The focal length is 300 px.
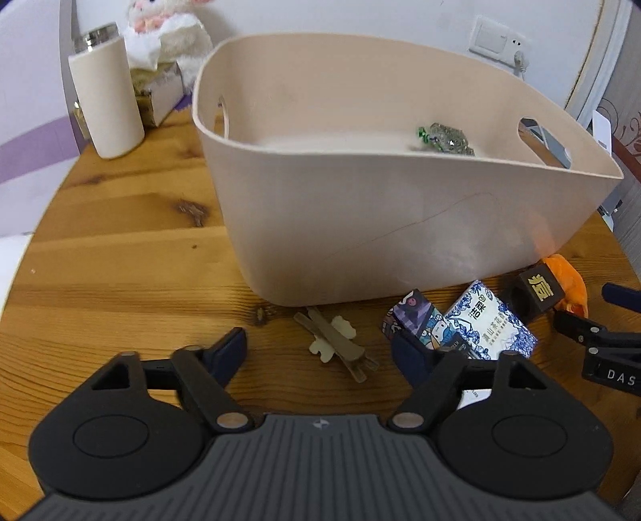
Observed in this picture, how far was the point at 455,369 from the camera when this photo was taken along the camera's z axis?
0.083 meters

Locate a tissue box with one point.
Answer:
(156, 94)

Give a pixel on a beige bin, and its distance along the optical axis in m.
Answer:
(361,225), 0.112 m

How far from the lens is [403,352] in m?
0.123

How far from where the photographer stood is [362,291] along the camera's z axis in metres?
0.163

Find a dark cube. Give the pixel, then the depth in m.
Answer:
(539, 293), 0.163 m

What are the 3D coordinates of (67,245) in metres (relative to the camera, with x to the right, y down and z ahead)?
(-0.221, -0.016, 0.191)

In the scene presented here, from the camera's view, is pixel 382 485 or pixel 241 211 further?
pixel 241 211

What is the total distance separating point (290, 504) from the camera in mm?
37

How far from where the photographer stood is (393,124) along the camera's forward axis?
11.13 inches

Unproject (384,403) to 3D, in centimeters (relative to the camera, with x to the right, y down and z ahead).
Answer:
(3.4, 7.6, 14.9)

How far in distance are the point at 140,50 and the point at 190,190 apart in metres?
0.228

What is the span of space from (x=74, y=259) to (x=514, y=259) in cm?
33.4

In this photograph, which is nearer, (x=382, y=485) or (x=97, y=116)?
(x=382, y=485)

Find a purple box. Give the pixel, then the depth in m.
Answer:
(421, 321), 0.155 m

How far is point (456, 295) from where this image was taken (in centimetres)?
19.2

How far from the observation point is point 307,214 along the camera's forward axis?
103mm

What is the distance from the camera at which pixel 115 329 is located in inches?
6.20

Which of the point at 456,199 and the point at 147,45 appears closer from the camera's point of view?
the point at 456,199

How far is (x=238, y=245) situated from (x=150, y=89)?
284mm

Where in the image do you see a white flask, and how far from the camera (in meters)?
(106,88), 0.200 meters

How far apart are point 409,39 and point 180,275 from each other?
1.862 ft

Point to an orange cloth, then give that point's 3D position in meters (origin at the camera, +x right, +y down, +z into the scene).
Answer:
(569, 285), at (0.190, 0.017, 0.171)
